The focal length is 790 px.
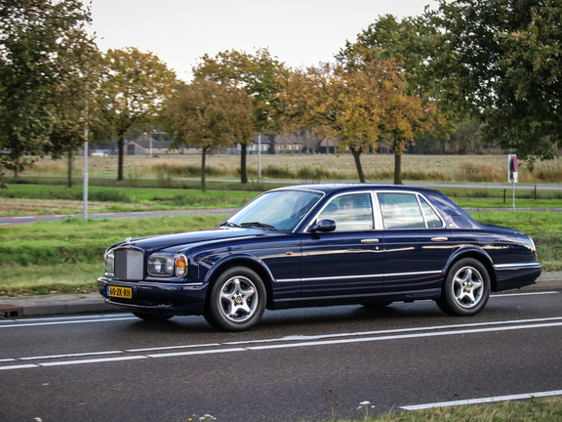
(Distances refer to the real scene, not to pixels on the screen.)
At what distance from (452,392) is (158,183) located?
149 feet

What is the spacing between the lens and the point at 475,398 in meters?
5.93

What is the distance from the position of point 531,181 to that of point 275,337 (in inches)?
2129

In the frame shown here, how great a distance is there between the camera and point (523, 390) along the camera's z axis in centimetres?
623

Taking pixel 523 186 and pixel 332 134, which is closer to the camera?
pixel 332 134

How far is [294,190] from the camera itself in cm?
987

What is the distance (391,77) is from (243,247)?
36.0 m

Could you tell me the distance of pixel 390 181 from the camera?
57.1 meters

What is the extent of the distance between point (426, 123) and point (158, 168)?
28702mm

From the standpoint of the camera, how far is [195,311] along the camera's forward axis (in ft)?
27.6

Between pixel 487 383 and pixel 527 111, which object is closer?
pixel 487 383

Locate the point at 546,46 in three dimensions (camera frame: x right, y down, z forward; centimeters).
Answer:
(604, -373, 1792)

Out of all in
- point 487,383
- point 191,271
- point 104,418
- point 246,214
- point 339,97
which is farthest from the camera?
point 339,97

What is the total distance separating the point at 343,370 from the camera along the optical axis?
691 cm

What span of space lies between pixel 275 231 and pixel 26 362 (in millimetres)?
3236

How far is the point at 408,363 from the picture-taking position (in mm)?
7235

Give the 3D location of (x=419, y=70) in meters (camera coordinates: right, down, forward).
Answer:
(4.16, -4.22, 23.77)

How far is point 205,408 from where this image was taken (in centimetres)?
557

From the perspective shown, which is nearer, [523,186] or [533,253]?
[533,253]

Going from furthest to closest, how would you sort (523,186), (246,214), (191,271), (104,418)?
1. (523,186)
2. (246,214)
3. (191,271)
4. (104,418)

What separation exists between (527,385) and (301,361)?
2.01 m

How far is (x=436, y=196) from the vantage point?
10.4 meters

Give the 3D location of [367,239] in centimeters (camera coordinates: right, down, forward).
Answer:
(103, 34, 941)
